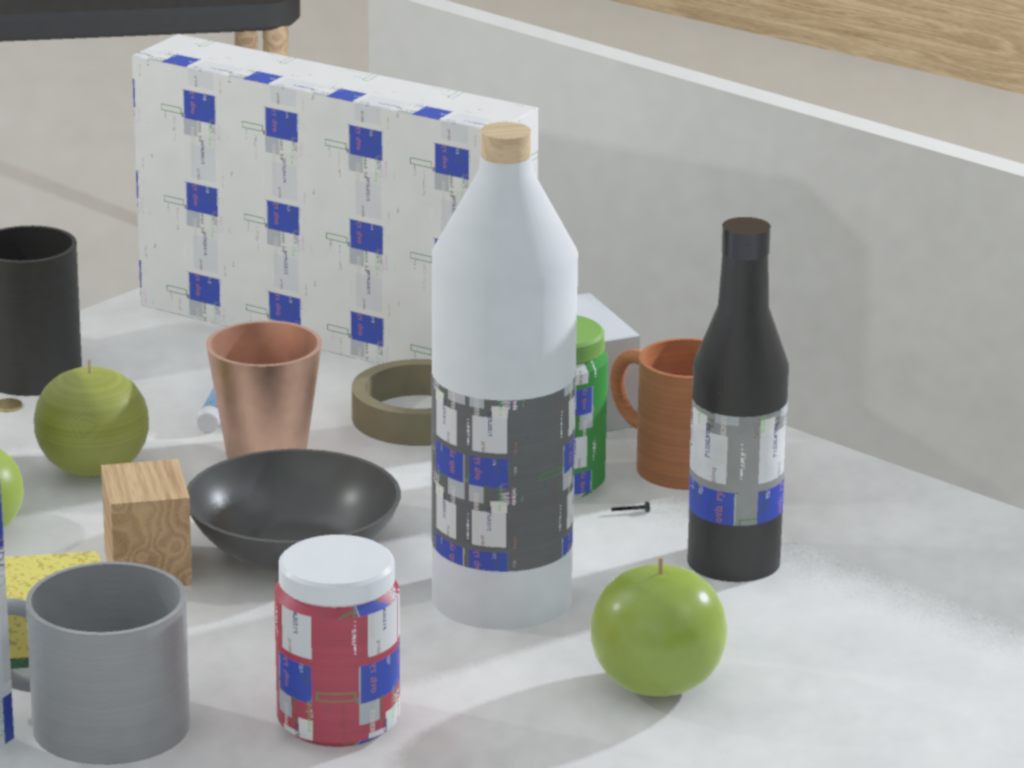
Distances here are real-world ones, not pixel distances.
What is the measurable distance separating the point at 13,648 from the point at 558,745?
33.8 centimetres

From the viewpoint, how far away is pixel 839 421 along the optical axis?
2.644 meters

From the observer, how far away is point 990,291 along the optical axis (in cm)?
251.4

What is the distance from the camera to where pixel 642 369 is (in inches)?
94.09

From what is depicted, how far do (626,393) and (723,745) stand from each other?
44.4cm

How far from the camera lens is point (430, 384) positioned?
2.535 meters

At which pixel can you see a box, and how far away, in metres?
(300,191), 2.569 metres

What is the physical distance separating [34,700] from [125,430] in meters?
0.343

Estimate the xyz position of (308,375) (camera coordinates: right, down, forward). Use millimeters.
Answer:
(-136, -6, 2402)

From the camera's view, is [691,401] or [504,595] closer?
[504,595]

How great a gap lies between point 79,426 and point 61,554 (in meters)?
0.174

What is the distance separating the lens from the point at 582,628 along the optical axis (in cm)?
221.8

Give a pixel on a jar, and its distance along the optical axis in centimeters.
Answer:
(337, 641), 204.6 centimeters

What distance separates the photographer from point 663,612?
6.885 feet

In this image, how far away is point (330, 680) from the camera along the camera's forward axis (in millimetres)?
2056

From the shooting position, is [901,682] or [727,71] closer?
[901,682]

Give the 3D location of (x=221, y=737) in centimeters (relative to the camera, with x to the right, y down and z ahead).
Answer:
(-16.9, 20.6, 209.0)

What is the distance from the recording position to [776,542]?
7.488 feet

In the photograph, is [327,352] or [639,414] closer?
[639,414]
